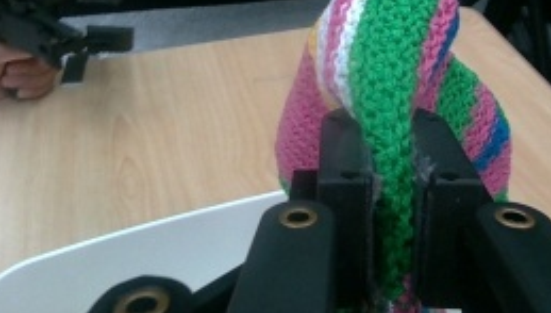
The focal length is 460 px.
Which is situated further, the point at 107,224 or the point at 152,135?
the point at 152,135

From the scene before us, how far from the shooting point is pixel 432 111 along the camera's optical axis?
0.353 ft

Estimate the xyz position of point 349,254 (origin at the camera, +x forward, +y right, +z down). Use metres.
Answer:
(0.078, 0.013, 0.016)

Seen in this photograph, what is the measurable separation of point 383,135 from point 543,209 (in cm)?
39.5

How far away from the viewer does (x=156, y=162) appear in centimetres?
44.2

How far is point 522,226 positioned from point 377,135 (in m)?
0.033

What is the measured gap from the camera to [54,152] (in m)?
0.450

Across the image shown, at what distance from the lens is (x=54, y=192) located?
0.420 metres

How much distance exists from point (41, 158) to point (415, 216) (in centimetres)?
43.2

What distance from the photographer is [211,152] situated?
450 mm

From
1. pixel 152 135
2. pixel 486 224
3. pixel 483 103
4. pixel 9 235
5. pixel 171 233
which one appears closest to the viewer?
pixel 486 224

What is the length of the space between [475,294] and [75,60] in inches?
20.97

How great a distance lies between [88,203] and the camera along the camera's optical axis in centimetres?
41.4

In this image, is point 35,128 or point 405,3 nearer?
point 405,3

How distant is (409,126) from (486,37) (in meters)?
0.566

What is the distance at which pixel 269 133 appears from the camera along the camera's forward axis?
46.6cm

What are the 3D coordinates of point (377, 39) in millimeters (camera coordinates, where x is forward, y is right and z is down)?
(94, 21, -24)

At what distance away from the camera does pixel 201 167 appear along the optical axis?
43.9 cm

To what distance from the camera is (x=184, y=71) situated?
52.5cm

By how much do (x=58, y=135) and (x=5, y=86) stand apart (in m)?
0.071

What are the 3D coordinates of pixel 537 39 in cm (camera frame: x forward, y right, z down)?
(134.6, 82.5, -36.8)

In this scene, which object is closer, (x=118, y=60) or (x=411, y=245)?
(x=411, y=245)

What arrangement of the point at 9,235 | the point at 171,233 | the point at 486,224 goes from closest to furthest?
the point at 486,224 < the point at 171,233 < the point at 9,235
